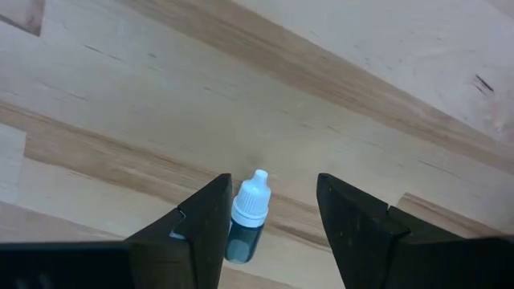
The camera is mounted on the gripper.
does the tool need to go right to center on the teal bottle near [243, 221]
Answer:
No
